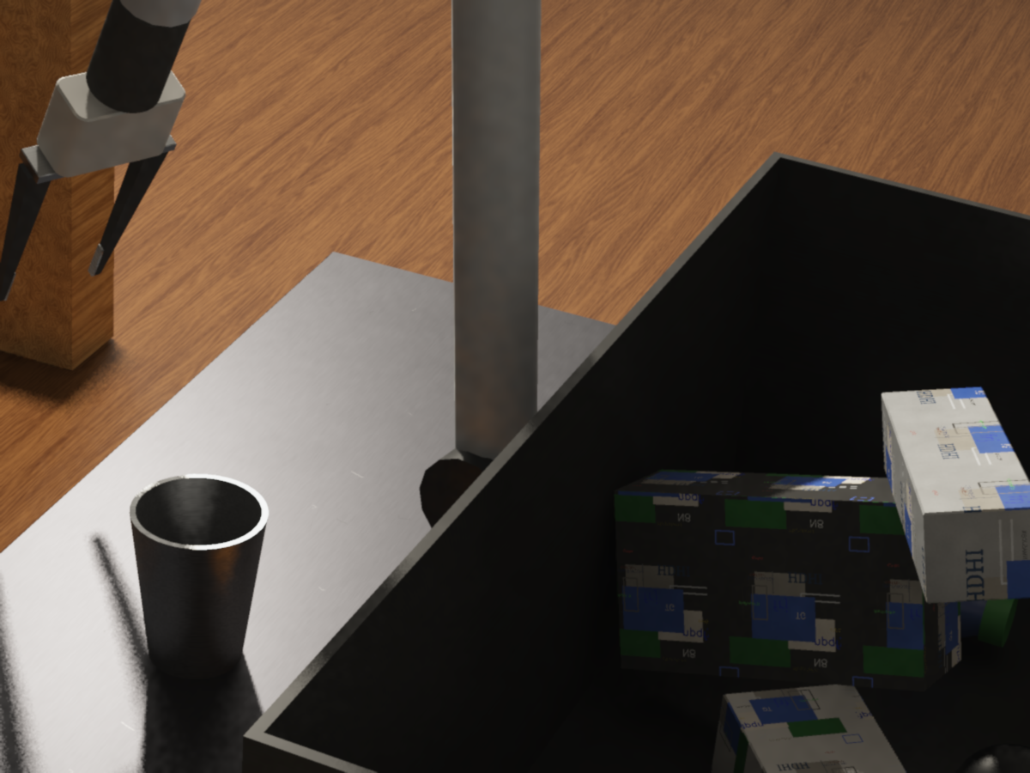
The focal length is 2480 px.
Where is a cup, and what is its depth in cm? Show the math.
Location: (196, 579)
Endpoints: (198, 474), (198, 678)
Apparent size = 678 - 474 = 204 px
Real size ≈ 10.5 cm
Distance = focal length * real size / apparent size = 2480 * 10.5 / 204 = 127.6 cm
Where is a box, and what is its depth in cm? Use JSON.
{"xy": [958, 494], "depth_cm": 103.9}
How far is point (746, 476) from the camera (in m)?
1.254
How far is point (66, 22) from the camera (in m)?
2.662
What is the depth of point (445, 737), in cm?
108.8
